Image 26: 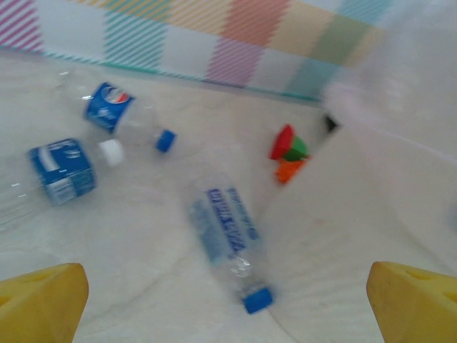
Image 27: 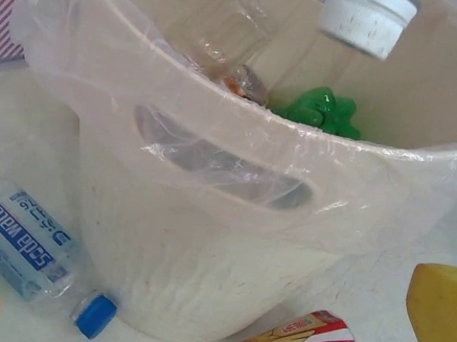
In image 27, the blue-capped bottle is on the left.
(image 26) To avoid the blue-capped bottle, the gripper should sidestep right.
